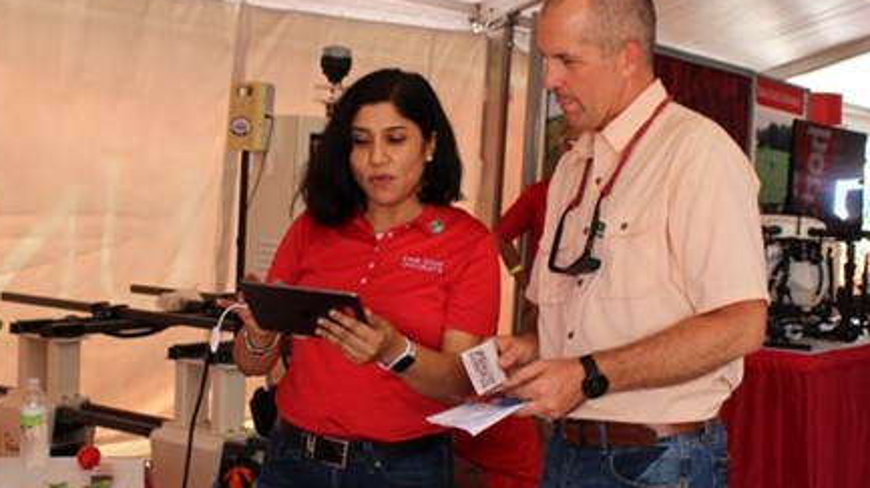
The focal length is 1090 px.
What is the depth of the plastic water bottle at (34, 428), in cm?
232.4
